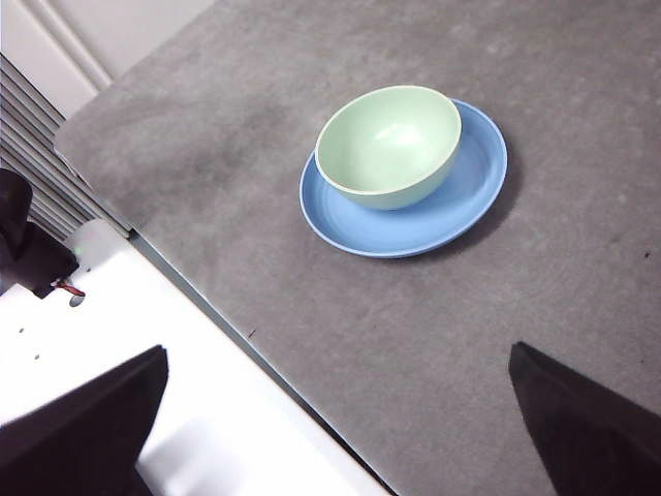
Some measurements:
The 3D distance between the white panel near (232, 398) and the bowl near (389, 146) comes to 28.4 cm.
Subtracting the depth of the white panel near (232, 398) from that of the bowl near (389, 146) gives 8.7 cm.
Measured from the camera, the closer of point (601, 31) and the plate near (455, 211) is the plate near (455, 211).
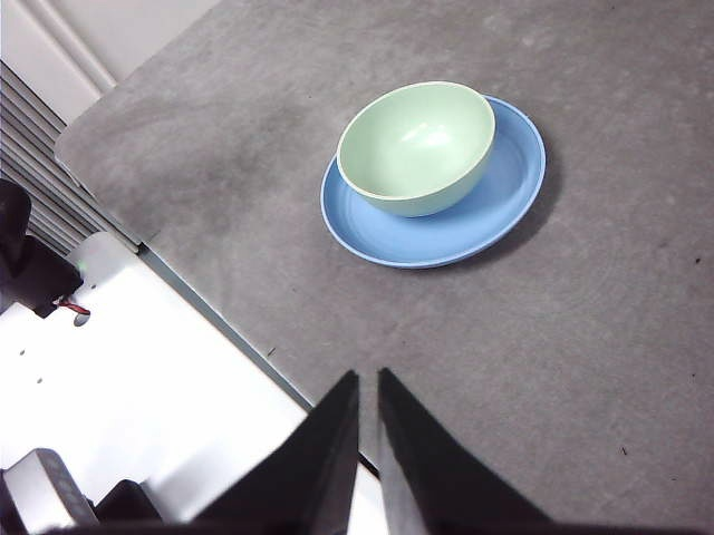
The 3D distance between the bowl near (416, 144) and the plate near (491, 205) comes to 10.0 cm.
Subtracting the depth of the bowl near (416, 144) from that of point (449, 35) gives 10.4 cm.
Measured from the camera, the closer of point (234, 45) and point (170, 438) is point (170, 438).
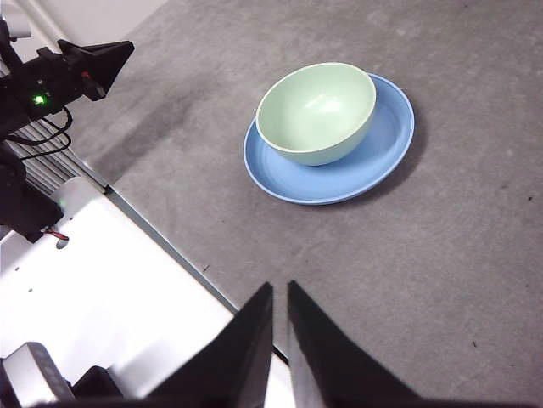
The 3D distance between point (420, 250) and the plate near (386, 149) comes to 12.4 cm.
Measured from the camera, the closer of point (36, 348) and the bowl near (316, 113) is point (36, 348).
